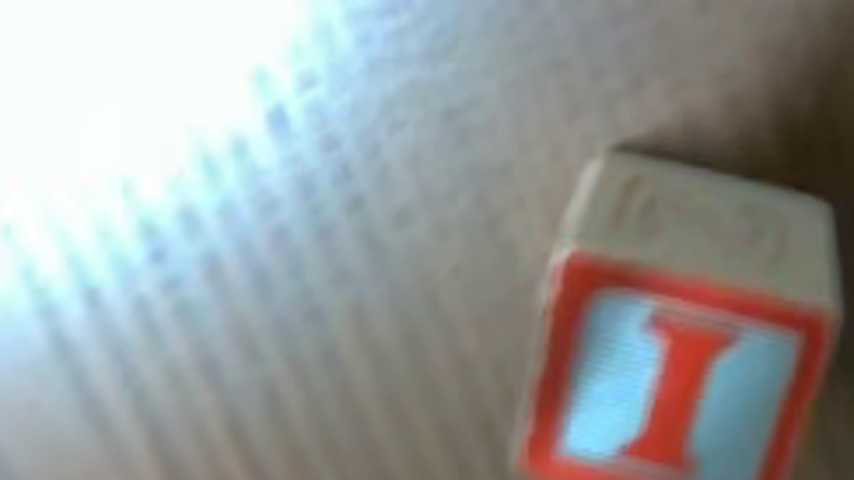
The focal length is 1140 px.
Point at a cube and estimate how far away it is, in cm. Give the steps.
Position in the image: (691, 317)
Opposite edges: (544, 307), (819, 374)
Span in pixels = √((819 - 544)² + (374 - 307)²) = 283 px
Real span ≈ 3.0 cm
Depth = focal length × real span / span in pixels = 1140 × 3.0 / 283 = 12.1 cm
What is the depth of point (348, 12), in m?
0.139
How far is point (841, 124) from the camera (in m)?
0.137
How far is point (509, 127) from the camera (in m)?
0.144
